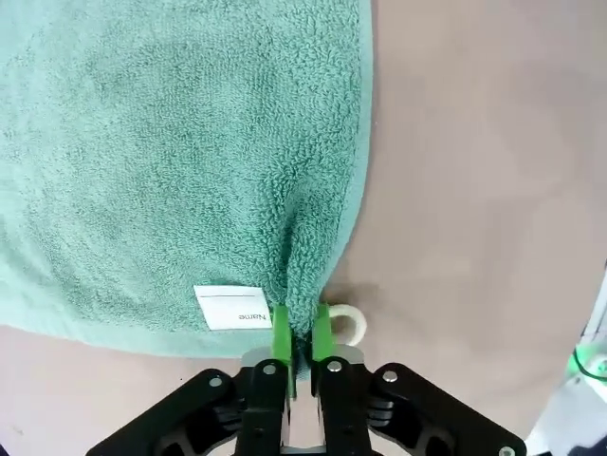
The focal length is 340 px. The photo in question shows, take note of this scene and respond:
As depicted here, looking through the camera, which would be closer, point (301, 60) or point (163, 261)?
point (301, 60)

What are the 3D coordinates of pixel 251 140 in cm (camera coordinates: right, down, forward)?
(-2.0, -3.7, 13.2)

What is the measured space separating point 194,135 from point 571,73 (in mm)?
177

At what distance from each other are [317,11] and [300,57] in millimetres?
21

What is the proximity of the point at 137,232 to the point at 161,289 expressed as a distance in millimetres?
31

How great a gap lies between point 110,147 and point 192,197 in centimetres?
4.7

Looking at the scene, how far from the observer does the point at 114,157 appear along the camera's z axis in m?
0.139

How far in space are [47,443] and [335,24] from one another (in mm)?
425

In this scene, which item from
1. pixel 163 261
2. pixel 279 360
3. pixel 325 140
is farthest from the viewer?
pixel 163 261

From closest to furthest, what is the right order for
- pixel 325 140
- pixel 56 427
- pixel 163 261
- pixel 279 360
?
pixel 279 360
pixel 325 140
pixel 163 261
pixel 56 427

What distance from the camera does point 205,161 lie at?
0.451 feet

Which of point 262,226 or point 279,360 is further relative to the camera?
point 262,226

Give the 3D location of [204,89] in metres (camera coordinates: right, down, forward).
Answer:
(-0.040, -0.059, 0.128)

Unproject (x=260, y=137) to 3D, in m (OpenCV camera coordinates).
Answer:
(-0.016, -0.038, 0.132)

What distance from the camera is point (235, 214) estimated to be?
0.143 metres

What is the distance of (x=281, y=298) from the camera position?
0.504ft

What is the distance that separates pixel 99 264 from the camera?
15.8 cm

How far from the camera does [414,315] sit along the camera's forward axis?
0.158 m

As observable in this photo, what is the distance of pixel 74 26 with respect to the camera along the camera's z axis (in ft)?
0.384

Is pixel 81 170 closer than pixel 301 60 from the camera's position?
No

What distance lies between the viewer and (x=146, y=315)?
166 millimetres

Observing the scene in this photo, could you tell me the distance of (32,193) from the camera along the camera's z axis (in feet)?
0.479

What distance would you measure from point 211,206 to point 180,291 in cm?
4.7
